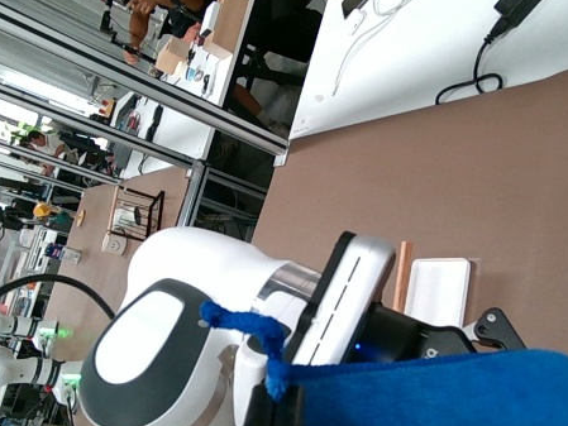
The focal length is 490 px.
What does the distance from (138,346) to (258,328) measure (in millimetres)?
169

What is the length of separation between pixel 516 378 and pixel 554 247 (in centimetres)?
48.1

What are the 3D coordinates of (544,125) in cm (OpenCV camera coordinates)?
(36.4, -12.2, 66.5)

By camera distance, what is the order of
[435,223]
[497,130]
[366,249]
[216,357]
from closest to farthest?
[366,249] < [216,357] < [497,130] < [435,223]

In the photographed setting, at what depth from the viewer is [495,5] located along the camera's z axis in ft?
2.58

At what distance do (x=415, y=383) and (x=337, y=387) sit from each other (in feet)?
0.10

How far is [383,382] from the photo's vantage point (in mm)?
173

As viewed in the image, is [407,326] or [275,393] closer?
[275,393]

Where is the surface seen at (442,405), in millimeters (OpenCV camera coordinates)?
(57, 70, 171)

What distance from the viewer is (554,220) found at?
1.994 ft

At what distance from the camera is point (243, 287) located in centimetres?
32.5

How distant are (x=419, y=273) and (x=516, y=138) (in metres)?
0.25

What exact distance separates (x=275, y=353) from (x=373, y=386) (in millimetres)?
37

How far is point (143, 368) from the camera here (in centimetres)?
30.5

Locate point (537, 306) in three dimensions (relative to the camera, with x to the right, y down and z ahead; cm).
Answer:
(31.9, 11.8, 59.2)

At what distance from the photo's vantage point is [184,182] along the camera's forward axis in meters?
1.98

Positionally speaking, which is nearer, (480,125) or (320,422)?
(320,422)

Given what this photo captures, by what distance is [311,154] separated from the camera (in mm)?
1180

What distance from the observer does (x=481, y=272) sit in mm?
677

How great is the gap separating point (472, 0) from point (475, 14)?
34 mm

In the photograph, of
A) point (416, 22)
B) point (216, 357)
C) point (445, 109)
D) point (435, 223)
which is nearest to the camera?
point (216, 357)

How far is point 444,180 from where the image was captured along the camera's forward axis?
79.3 centimetres

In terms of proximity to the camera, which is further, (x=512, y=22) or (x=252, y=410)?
(x=512, y=22)
